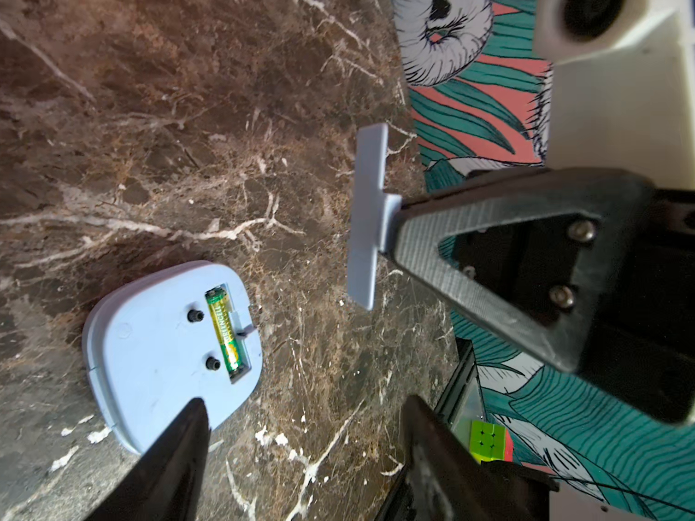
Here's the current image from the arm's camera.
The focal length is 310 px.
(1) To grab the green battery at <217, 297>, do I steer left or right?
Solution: Left.
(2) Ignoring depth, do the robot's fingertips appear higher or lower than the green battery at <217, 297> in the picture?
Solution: Lower.
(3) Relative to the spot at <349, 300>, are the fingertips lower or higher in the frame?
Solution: Lower.
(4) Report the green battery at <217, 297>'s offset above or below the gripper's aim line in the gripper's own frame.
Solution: Down by 1.2 inches.
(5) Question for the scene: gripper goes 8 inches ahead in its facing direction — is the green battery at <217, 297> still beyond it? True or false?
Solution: False.
